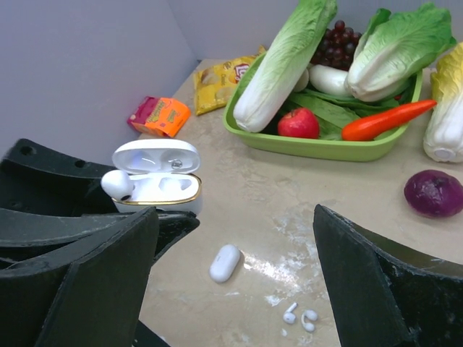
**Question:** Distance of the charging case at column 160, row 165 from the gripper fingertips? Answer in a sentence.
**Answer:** The gap from the gripper tips to the charging case is around 60 mm.

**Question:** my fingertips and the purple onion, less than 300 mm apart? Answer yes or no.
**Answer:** No

